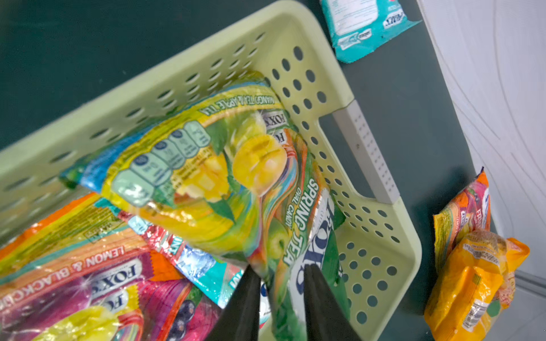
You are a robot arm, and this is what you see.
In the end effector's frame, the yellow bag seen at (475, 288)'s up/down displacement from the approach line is 163 millimetres down.
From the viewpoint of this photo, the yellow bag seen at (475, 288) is 256 millimetres away.
